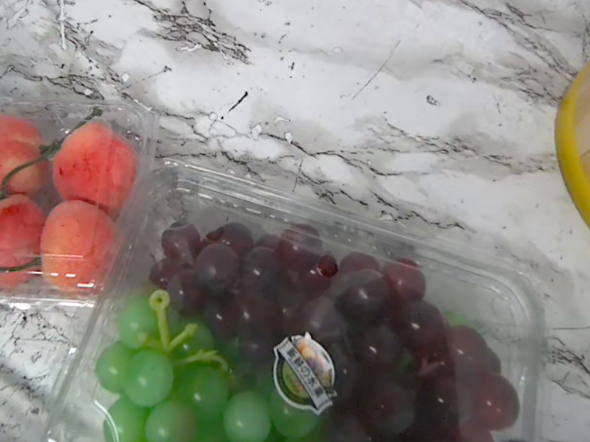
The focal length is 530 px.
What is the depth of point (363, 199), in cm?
30.0
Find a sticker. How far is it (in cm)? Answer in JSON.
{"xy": [302, 362], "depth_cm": 18.9}
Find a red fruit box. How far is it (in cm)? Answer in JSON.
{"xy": [48, 164], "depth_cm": 26.6}
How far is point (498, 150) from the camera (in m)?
0.314
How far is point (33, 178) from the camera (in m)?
0.263
